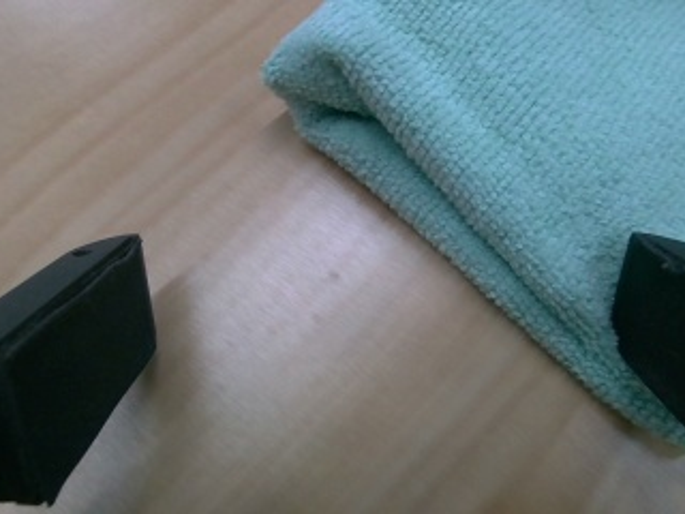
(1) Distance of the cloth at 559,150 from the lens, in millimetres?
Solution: 87 mm
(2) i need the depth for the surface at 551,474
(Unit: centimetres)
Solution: 9.1 cm
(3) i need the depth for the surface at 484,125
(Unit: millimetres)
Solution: 87 mm
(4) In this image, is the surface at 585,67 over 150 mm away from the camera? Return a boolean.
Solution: false
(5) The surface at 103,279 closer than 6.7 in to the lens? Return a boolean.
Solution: true
